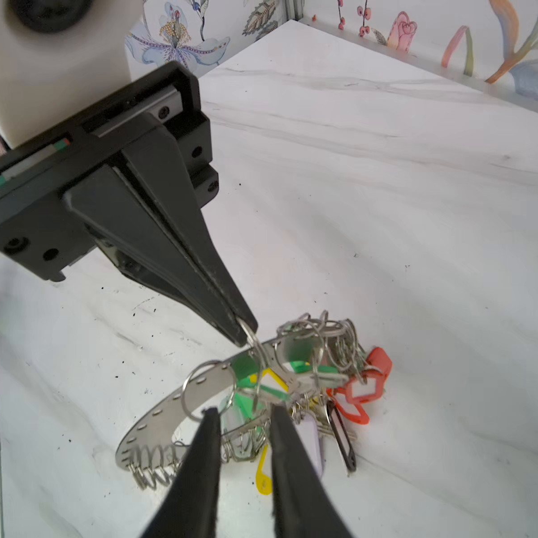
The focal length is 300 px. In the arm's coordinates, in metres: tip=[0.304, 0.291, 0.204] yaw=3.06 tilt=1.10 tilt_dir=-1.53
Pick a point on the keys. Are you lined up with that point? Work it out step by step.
Keys: pixel (317, 372)
Where the gripper would land if lowered vertically: (295, 459)
Error right in the image: about 0.026 m
Error up in the image: about 0.023 m
Image right, in the arm's axes = (cos(yaw), sin(yaw)) = (cos(3.06), sin(3.06)) = (-0.997, 0.082)
Image up, in the arm's axes = (-sin(yaw), cos(yaw)) = (-0.082, -0.997)
Move = error right * image right + error up * image up = 0.026 * (-0.997, 0.082) + 0.023 * (-0.082, -0.997) = (-0.028, -0.021) m
New position = tip + move = (0.304, 0.291) + (-0.028, -0.021) = (0.276, 0.270) m
Distance to move = sqrt((-0.028)^2 + (-0.021)^2) = 0.035 m
Lined up (within 0.02 m)? 0.035 >= 0.02, so no
